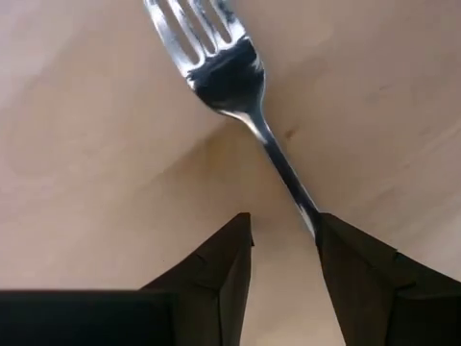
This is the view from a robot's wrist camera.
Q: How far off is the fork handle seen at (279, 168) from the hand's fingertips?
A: Around 0.023 meters
